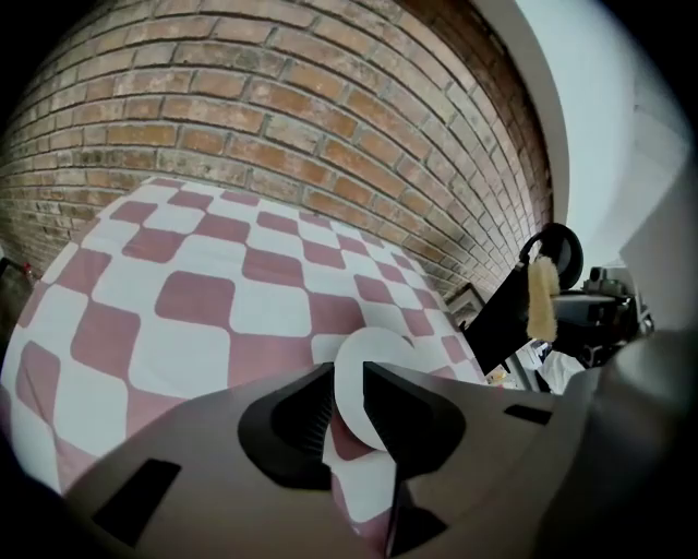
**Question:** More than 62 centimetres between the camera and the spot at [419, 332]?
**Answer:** No.

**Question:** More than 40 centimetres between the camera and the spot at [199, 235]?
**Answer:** No.

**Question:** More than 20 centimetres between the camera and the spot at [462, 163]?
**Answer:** Yes.

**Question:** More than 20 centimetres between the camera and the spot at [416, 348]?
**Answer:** Yes.

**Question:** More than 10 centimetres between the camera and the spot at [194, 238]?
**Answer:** Yes.

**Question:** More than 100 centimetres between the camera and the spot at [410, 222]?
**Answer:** No.

